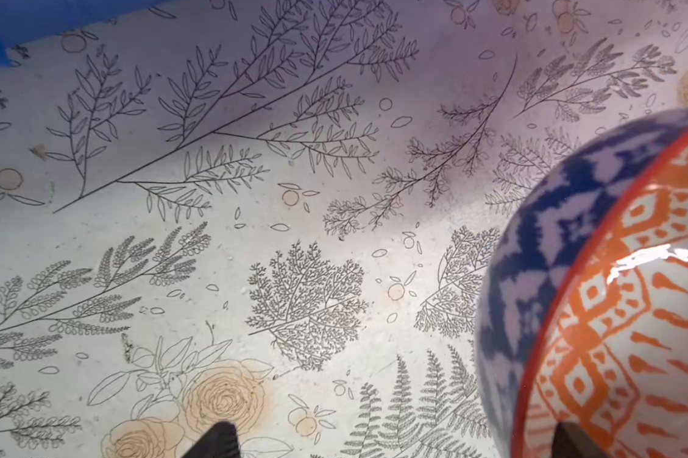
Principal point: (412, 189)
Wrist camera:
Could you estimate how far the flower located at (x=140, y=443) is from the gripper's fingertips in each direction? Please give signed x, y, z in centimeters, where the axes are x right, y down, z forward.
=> -12.1, 5.1, 10.0
